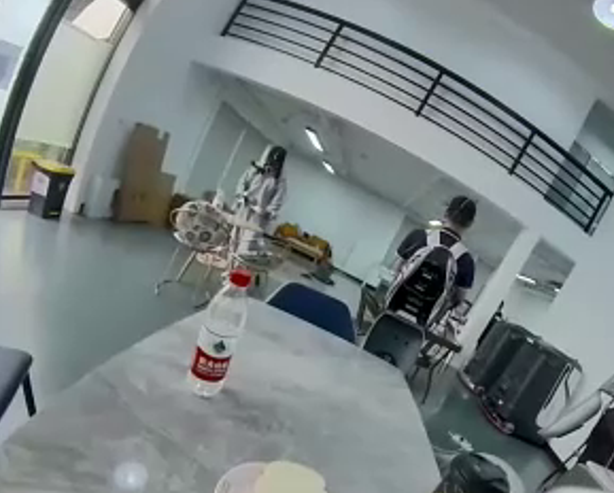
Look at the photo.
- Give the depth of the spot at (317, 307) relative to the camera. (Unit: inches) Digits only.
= 47.1
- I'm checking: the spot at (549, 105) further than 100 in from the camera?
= Yes.
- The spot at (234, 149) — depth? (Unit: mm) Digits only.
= 6008
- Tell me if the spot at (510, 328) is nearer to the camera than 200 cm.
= No.
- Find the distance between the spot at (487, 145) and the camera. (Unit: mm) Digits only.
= 4098
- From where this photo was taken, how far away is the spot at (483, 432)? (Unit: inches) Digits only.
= 92.2
